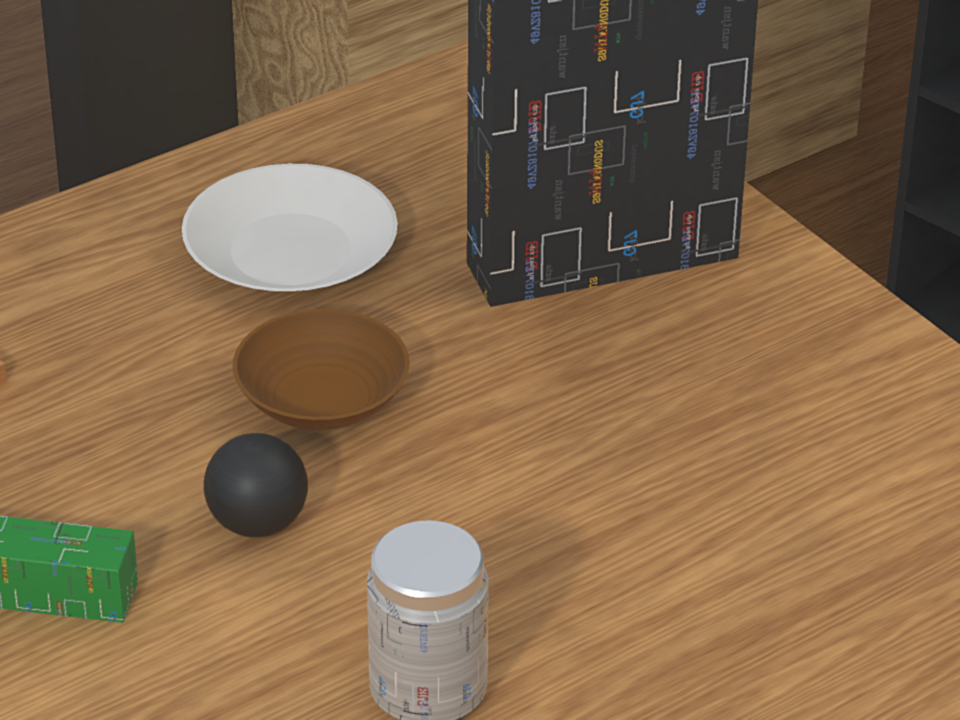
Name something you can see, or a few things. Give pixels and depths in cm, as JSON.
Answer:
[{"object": "bowl", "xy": [321, 367], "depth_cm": 205.4}, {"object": "plate", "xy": [289, 227], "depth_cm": 218.0}]

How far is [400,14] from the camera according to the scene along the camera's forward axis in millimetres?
3258

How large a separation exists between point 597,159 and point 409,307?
0.173 m

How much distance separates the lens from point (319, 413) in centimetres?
201.6

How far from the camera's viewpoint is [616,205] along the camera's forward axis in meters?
2.094

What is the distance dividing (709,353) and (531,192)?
0.546 feet

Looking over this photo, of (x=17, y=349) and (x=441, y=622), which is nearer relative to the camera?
(x=441, y=622)

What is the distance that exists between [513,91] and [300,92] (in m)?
1.397

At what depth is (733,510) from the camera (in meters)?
1.949

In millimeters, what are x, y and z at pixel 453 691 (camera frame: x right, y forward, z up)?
(-16, 1776, -196)

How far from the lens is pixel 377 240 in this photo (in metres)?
2.147

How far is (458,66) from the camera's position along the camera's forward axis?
235.4cm

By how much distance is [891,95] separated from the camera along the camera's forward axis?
12.873ft

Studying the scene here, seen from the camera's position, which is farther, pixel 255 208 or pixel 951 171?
pixel 951 171

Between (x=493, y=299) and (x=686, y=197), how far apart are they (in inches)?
6.04

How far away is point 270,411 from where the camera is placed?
197.4 cm

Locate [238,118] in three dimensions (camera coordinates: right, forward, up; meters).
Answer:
(-0.285, 3.542, 0.285)
